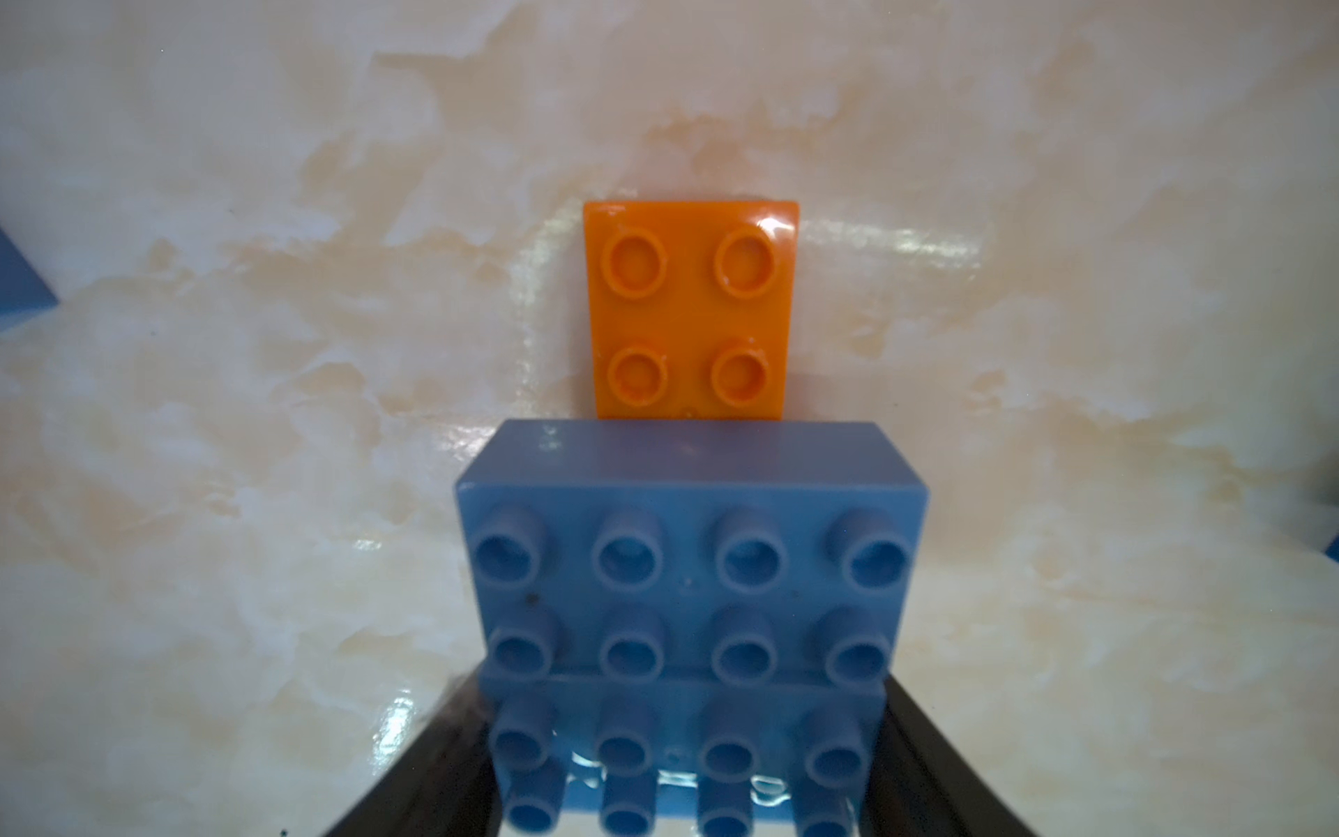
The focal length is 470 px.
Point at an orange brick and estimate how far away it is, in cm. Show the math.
Position in the image: (685, 338)
Edges: (590, 310), (789, 310)
Apparent span = 789 − 590 = 199 px
Actual span ≈ 3.1 cm
Distance = focal length × actual span ÷ apparent span = 470 × 3.1 ÷ 199 = 7.3 cm
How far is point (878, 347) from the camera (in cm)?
8.7
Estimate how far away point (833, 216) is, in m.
0.079
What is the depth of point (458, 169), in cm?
7.7
